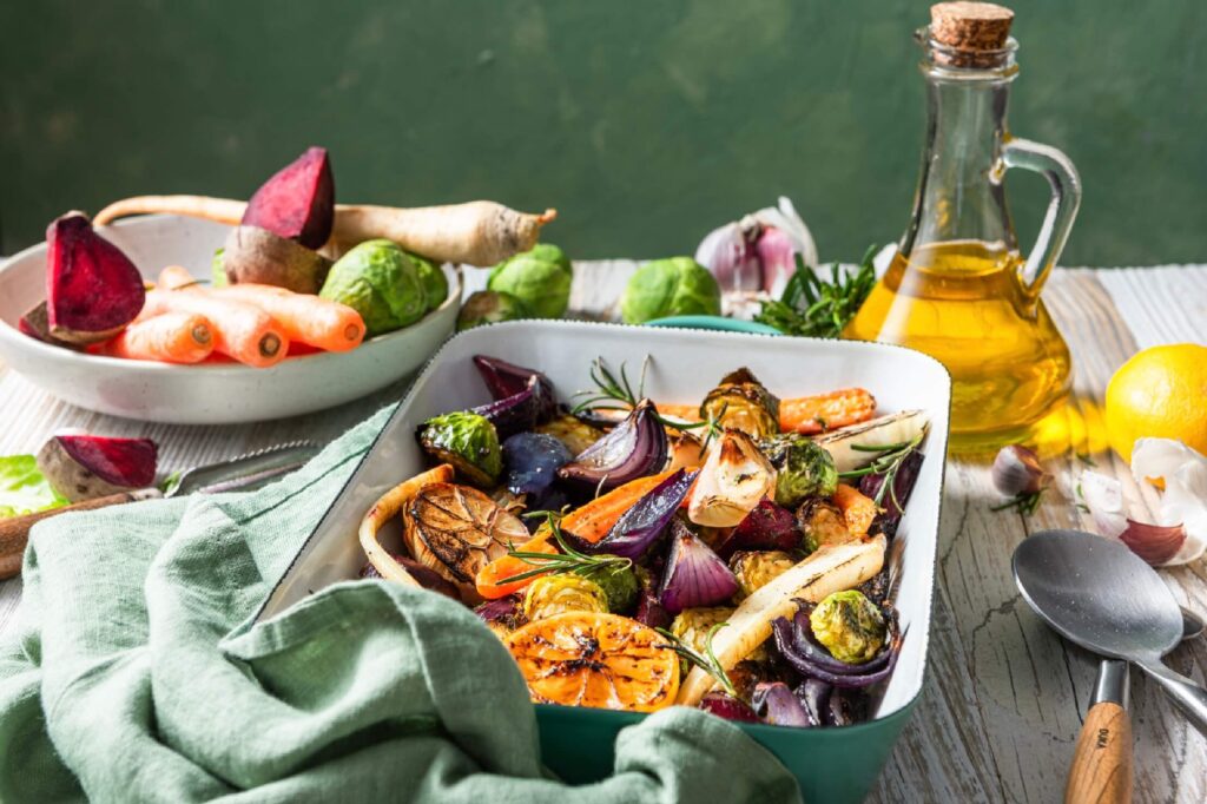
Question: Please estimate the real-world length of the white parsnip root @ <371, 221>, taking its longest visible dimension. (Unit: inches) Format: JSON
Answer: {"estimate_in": 10.4}

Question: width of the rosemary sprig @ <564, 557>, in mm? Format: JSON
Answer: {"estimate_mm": 25}

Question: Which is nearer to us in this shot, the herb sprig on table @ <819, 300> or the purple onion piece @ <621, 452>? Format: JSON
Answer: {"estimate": "purple onion piece"}

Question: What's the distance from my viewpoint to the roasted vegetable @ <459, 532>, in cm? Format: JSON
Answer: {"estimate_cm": 86.4}

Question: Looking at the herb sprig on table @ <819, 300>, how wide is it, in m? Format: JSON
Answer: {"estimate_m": 0.054}

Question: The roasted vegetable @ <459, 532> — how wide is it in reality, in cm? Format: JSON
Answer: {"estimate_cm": 4.9}

